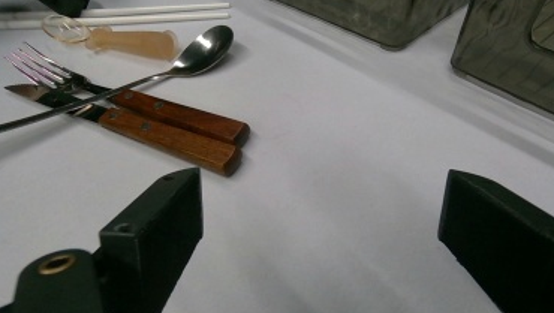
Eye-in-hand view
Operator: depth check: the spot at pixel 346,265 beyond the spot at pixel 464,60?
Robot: no
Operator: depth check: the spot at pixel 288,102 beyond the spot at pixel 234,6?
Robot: no
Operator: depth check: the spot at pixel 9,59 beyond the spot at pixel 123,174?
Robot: yes
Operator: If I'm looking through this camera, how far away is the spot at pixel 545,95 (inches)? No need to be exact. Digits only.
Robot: 6
